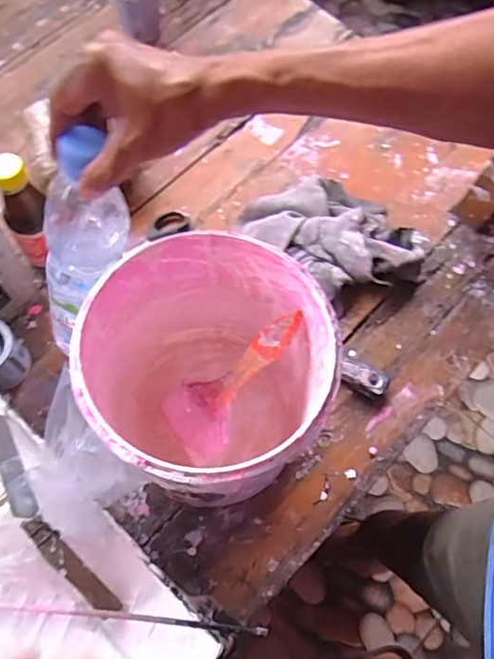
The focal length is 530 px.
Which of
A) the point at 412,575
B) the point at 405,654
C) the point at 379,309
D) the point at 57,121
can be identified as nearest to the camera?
the point at 57,121

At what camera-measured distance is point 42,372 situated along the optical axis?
545 mm

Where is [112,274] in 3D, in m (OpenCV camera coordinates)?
(-0.096, -0.038, 0.379)

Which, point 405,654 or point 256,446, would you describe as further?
point 405,654

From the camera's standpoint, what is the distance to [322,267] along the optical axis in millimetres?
578

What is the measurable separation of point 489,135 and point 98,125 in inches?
9.92

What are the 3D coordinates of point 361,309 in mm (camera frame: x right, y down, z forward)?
(125, -19, 594)

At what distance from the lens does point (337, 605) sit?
1.142 metres

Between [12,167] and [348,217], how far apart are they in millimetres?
341

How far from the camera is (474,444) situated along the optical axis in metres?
1.309

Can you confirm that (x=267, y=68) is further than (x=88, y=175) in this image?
No

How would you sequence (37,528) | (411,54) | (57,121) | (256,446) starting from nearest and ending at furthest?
(411,54)
(57,121)
(37,528)
(256,446)

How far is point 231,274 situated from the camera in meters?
0.445

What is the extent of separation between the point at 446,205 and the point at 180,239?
0.397 m

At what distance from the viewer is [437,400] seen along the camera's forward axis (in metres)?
0.559

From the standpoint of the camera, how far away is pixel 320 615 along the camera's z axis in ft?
3.706

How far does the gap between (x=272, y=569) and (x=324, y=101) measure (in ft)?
1.275

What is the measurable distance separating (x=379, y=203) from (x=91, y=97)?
40.2cm

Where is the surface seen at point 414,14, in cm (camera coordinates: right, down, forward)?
(55.9, -104.9, 192.3)

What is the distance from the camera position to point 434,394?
55.9 cm

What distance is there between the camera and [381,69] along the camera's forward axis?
31.6 centimetres

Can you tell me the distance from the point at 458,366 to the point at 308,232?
21.5 cm
